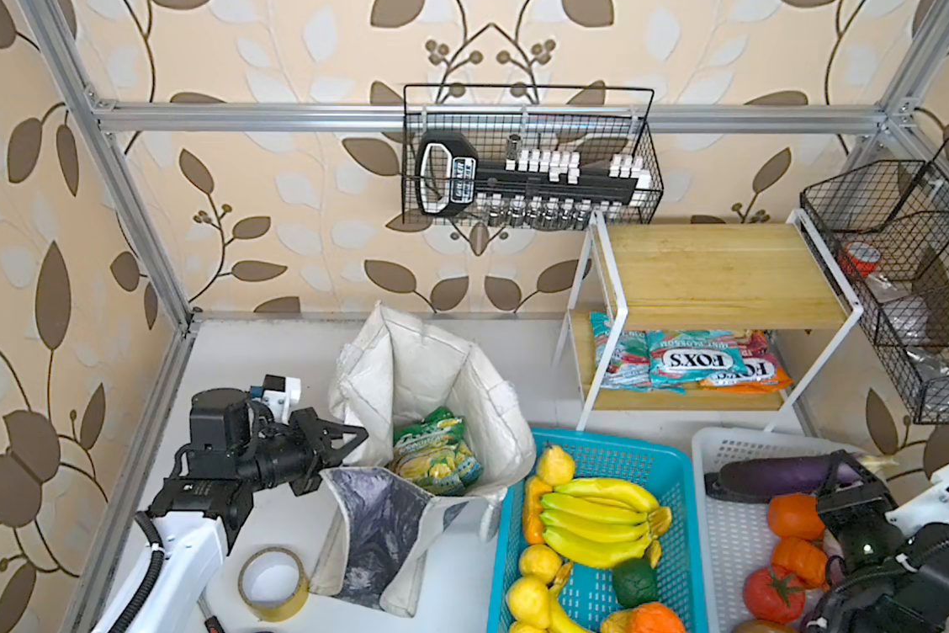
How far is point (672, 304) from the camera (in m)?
0.786
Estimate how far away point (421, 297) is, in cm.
123.8
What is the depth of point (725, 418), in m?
1.081
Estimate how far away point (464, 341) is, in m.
0.831
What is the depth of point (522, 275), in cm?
119.8
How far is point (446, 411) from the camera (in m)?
1.005
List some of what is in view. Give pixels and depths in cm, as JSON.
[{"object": "white canvas tote bag", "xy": [449, 437], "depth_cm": 91.2}, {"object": "orange fruit", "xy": [655, 630], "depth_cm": 75.7}, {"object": "orange mango", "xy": [535, 486], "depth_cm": 93.9}, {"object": "teal plastic basket", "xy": [662, 463], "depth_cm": 91.2}, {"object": "yellow tape roll", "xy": [288, 611], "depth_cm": 87.8}, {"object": "plastic bottle red cap", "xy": [895, 290], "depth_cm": 83.5}]
